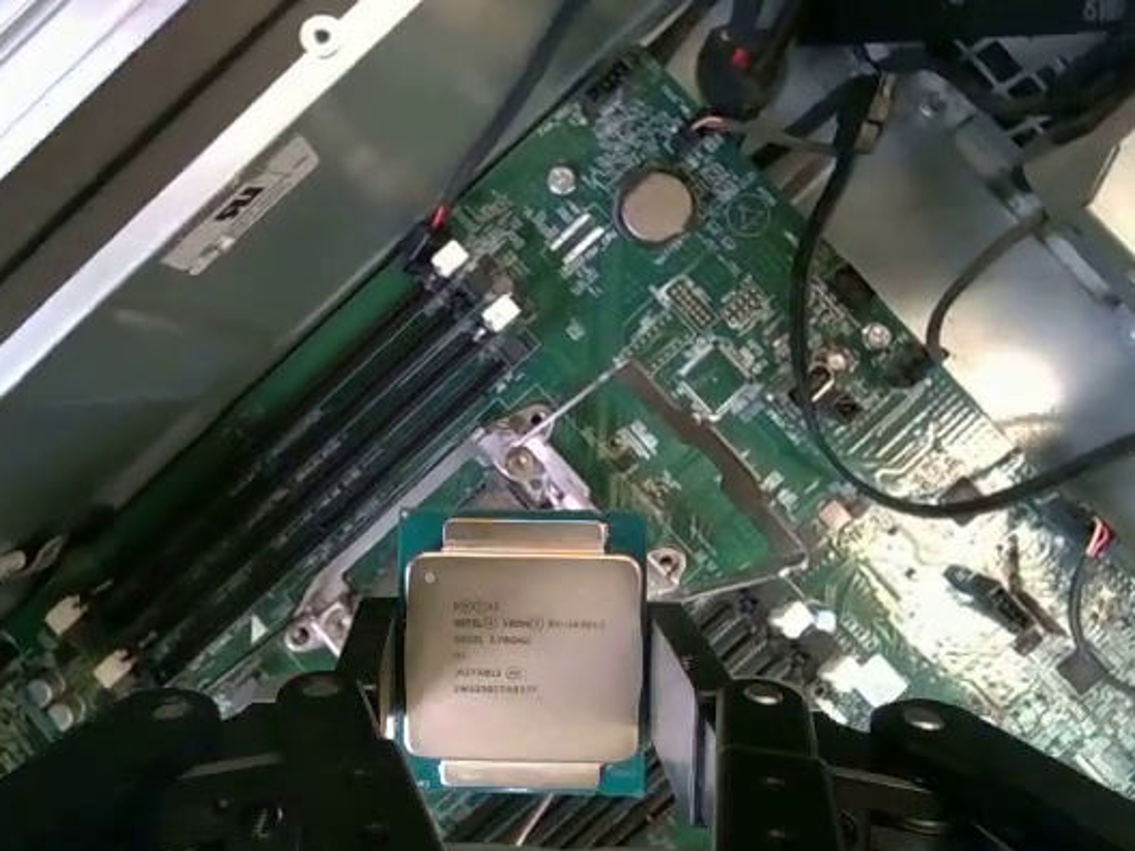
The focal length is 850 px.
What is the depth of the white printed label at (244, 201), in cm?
13.8
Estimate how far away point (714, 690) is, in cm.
10.9
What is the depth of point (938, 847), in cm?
8.9
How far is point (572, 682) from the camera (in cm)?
13.6
